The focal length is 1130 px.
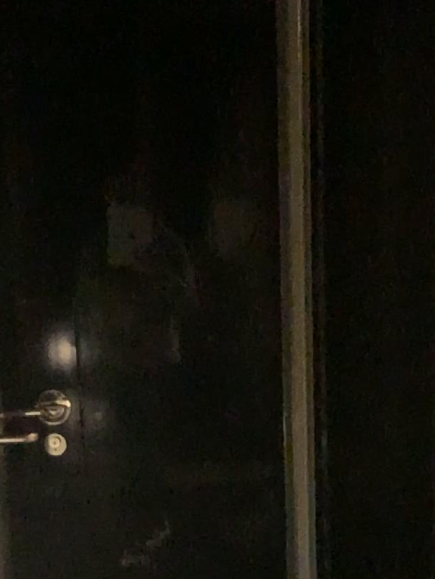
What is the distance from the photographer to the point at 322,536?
243 centimetres

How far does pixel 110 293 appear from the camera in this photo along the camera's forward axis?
7.94ft

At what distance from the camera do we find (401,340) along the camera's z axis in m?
2.42

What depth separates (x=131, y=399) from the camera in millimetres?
2459

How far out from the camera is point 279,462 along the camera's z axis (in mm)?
2294

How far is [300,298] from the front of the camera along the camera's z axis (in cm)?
226
